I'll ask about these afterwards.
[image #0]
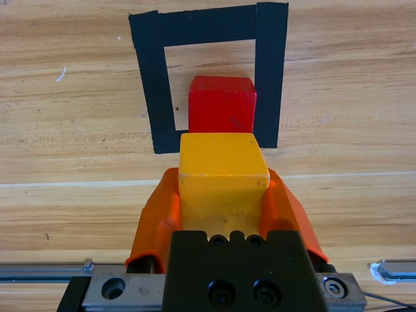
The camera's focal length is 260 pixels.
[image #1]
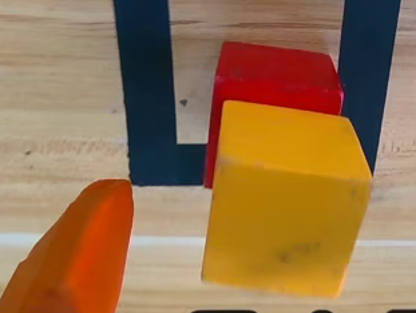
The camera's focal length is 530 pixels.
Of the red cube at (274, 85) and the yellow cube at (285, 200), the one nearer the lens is the yellow cube.
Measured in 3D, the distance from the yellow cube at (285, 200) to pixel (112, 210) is 4.2 cm.
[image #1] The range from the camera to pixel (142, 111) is 21.0 cm.
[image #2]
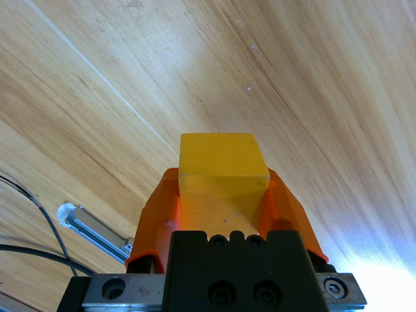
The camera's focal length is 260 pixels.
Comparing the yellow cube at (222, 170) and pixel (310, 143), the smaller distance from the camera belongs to the yellow cube at (222, 170).
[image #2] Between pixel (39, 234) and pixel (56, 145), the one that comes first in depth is pixel (56, 145).
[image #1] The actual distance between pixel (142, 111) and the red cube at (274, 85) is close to 6.9 cm.
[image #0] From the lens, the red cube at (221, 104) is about 15.0 cm away.
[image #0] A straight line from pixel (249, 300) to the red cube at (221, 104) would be 11.1 cm long.
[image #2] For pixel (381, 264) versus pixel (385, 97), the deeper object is pixel (381, 264).
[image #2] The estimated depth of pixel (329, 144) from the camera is 22.1 cm.
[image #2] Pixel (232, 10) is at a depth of 16.8 cm.
